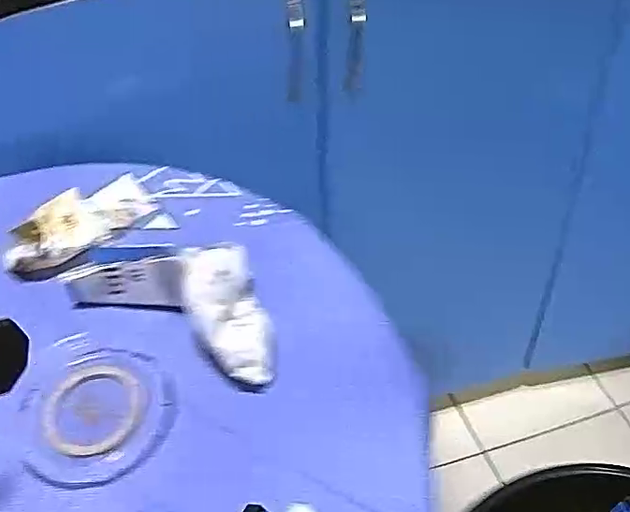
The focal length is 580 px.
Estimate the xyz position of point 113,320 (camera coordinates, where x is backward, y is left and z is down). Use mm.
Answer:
(-317, 117, 33)

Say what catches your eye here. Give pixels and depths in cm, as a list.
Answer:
- flat printed packet [122,281]: 31.7 cm
- yellowish wrapper [61,229]: 36.4 cm
- crumpled white tissue [231,314]: 28.2 cm

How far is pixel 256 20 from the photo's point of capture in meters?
0.515

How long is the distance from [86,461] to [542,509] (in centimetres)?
26.1

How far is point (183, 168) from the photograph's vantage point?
58.4cm

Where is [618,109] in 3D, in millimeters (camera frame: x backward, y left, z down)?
(-671, -386, -211)

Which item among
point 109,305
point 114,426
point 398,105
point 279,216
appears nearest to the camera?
point 114,426

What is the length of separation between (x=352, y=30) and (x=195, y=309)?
378mm

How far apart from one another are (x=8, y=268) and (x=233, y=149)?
284 mm

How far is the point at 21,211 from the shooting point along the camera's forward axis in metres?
0.429

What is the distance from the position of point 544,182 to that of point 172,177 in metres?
0.497

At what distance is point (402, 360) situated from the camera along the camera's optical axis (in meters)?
0.283

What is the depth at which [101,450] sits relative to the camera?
245mm

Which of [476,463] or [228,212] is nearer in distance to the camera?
[228,212]

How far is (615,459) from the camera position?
846mm

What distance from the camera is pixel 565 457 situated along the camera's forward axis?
0.863 metres

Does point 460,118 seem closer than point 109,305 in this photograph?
No

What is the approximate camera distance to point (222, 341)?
271 mm
